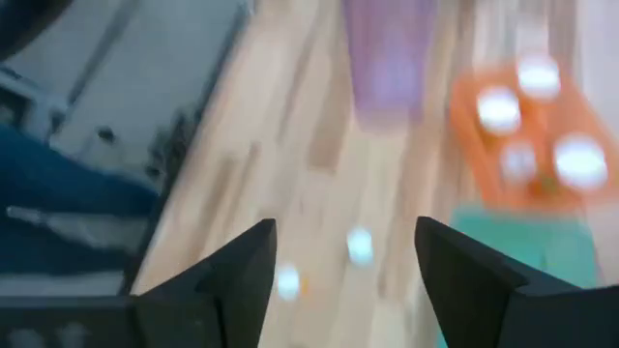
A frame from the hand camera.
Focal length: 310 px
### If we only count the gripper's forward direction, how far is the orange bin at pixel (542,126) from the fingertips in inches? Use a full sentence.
Counting only the direction the gripper points, the orange bin at pixel (542,126) is ahead of the jaw tips by 12.1 inches.

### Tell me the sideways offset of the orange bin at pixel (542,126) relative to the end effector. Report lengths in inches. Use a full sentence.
Measured left/right from the fingertips, the orange bin at pixel (542,126) sits 11.5 inches right.

